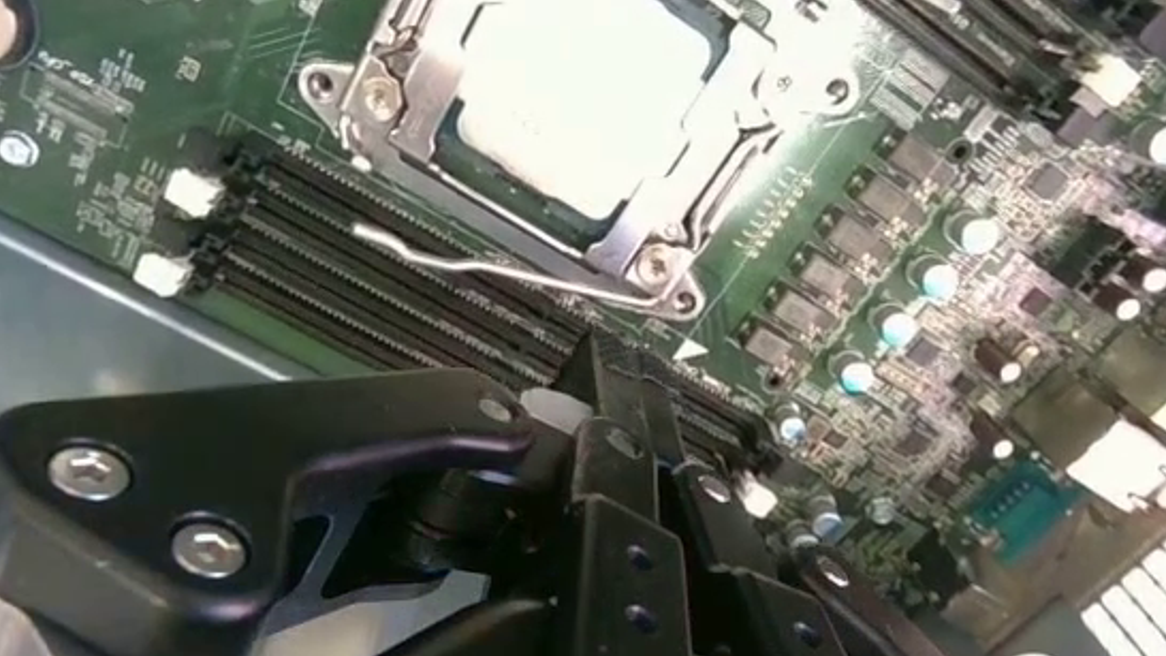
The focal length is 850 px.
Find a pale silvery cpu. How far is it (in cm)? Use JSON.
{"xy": [571, 73], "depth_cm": 17.0}
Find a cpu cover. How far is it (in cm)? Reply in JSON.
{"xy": [669, 248], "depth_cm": 19.1}
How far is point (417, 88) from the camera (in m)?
0.172
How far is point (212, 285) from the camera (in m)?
0.196
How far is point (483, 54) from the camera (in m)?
0.169
